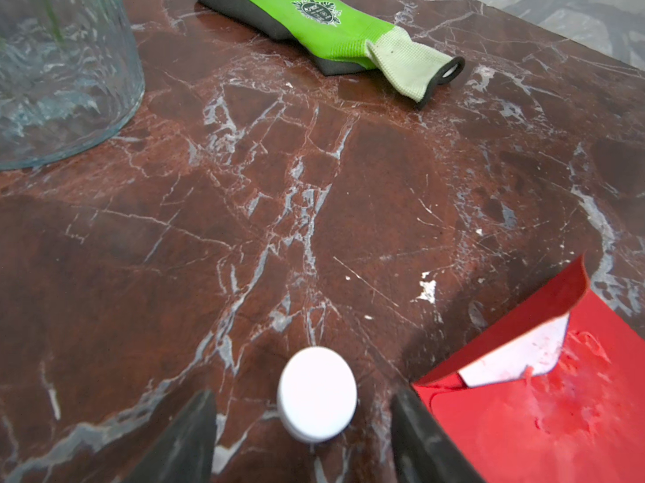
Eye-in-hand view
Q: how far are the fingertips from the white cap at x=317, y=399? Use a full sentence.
Measured at the fingertips, my distance to the white cap at x=317, y=399 is 1.0 centimeters.
